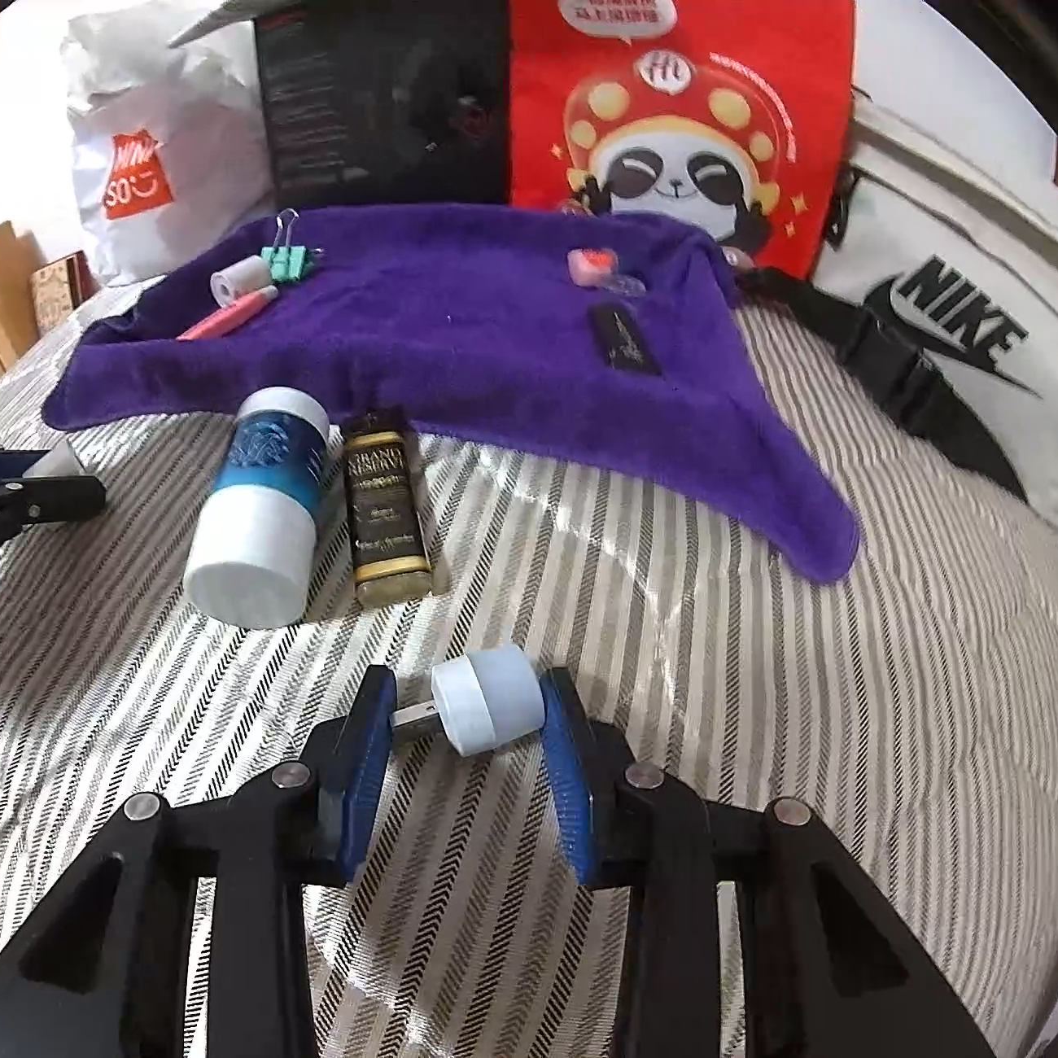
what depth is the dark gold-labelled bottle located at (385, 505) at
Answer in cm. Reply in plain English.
The distance from the camera to the dark gold-labelled bottle located at (385, 505) is 15.4 centimeters.
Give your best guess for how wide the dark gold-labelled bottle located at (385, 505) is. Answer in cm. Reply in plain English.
The dark gold-labelled bottle located at (385, 505) is approximately 2.2 centimeters in width.
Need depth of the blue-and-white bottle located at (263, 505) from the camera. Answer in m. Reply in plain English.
The distance from the camera to the blue-and-white bottle located at (263, 505) is 0.127 meters.
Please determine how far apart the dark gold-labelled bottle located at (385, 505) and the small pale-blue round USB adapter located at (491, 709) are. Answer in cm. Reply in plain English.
The vector from the dark gold-labelled bottle located at (385, 505) to the small pale-blue round USB adapter located at (491, 709) has a length of 7.7 centimeters.
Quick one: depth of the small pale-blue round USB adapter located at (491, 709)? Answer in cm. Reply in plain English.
The distance between the lens and the small pale-blue round USB adapter located at (491, 709) is 10.3 centimeters.
